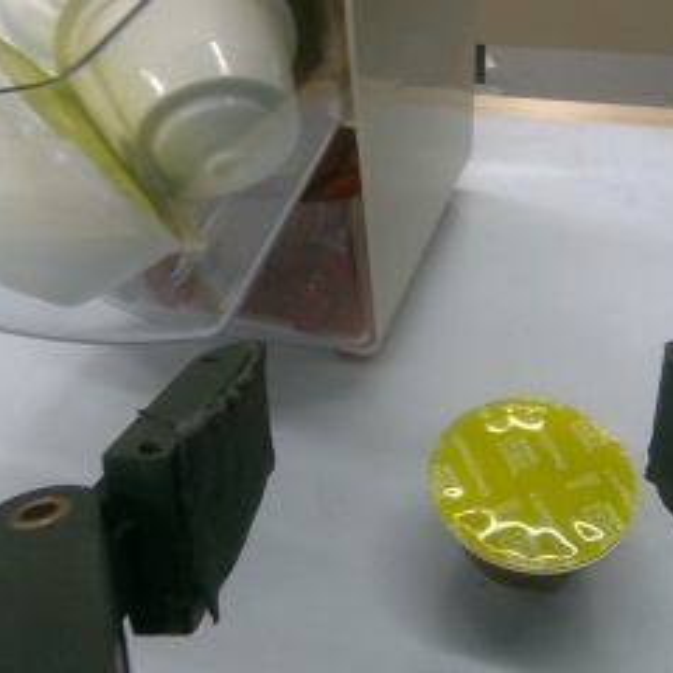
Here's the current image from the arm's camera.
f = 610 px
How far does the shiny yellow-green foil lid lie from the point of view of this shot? about 15.5 cm
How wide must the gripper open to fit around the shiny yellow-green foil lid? about 5.2 cm
